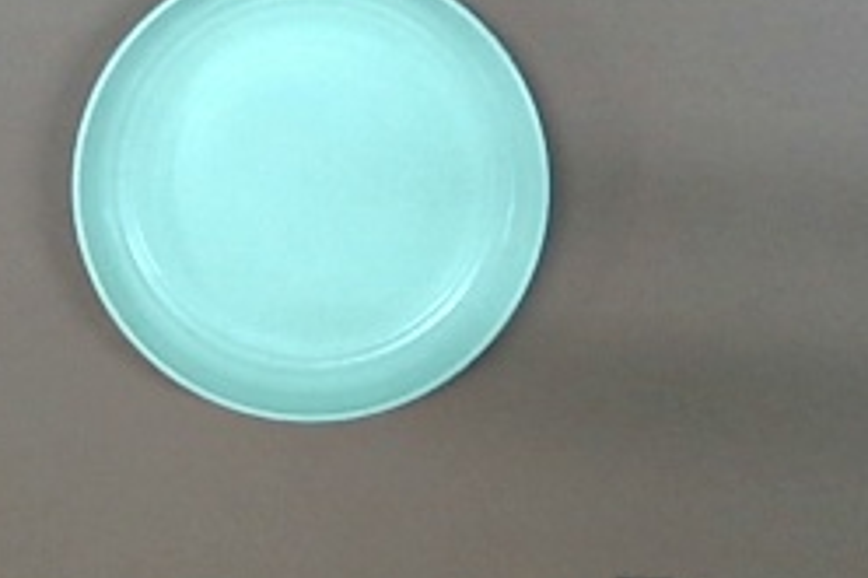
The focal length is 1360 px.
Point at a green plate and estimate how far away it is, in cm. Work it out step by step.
Position in the image: (313, 173)
Edges: (75, 185), (547, 185)
Span in the image = 547 - 75 = 472 px
True span ≈ 19.9 cm
Depth = focal length * true span / span in the image = 1360 * 19.9 / 472 = 57.3 cm
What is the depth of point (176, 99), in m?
0.586
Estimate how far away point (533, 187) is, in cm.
57.2
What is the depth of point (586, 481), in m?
0.612
